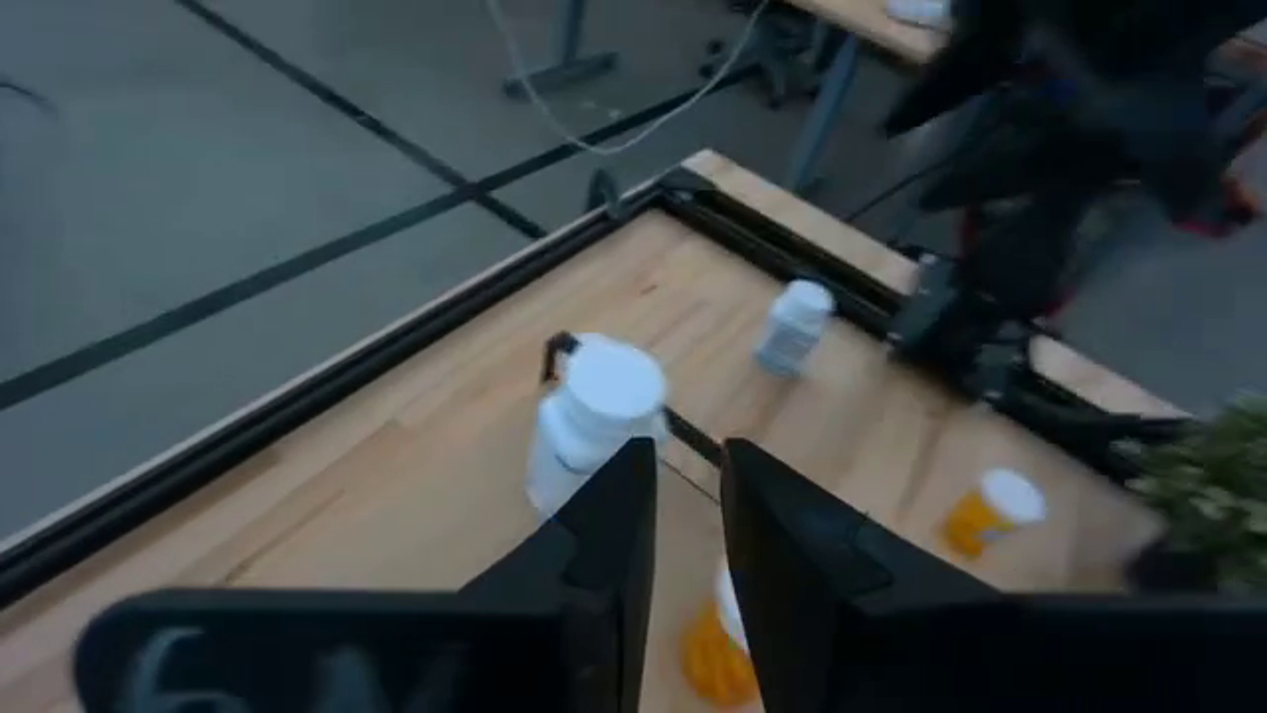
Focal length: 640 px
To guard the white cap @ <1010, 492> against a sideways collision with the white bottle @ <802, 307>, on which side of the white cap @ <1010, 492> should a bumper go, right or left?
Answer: left
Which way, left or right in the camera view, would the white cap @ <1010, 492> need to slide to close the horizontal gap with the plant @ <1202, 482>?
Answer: right
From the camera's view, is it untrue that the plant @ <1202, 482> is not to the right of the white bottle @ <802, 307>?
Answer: yes
